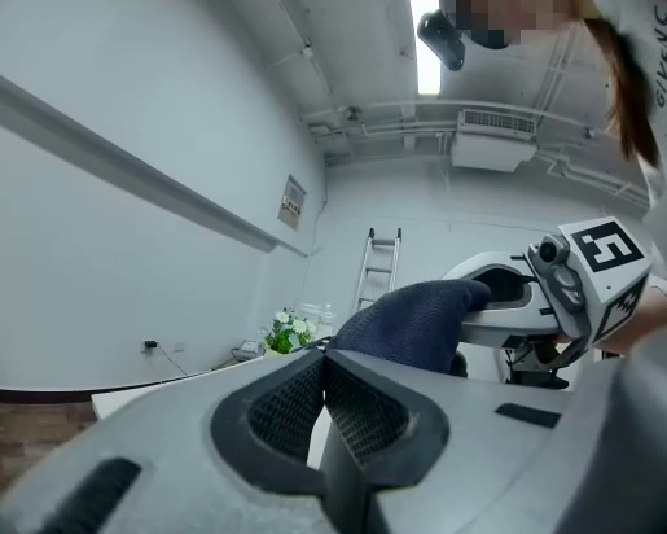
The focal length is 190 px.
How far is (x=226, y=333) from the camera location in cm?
164.8

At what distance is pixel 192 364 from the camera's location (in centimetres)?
130.5

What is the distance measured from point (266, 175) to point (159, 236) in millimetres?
1109

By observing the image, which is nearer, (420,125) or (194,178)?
(194,178)

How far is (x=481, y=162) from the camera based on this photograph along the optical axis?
2.040m

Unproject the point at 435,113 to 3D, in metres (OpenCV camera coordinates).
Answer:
(1.361, -1.962, 1.976)

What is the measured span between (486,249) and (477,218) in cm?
42.3

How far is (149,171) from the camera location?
815 millimetres

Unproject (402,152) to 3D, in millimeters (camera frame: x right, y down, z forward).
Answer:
(1067, -1731, 2640)

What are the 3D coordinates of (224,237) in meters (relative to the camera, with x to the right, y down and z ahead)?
(-0.935, -0.245, 1.531)

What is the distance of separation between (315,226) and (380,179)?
1.197 meters

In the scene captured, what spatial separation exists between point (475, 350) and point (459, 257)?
111.3 centimetres

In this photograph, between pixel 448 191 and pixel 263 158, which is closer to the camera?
pixel 263 158

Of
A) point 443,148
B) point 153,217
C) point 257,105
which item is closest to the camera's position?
point 153,217

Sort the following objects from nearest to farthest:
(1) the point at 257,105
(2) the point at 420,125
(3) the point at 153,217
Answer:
(3) the point at 153,217
(1) the point at 257,105
(2) the point at 420,125

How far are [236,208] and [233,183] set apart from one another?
203mm

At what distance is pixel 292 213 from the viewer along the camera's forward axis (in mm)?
2234

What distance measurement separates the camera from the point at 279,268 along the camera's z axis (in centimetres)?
222.5

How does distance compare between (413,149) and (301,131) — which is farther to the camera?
(413,149)

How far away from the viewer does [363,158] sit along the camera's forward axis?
2790mm

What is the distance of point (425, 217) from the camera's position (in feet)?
7.946

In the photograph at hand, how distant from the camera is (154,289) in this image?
39.80 inches

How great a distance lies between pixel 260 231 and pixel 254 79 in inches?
58.45
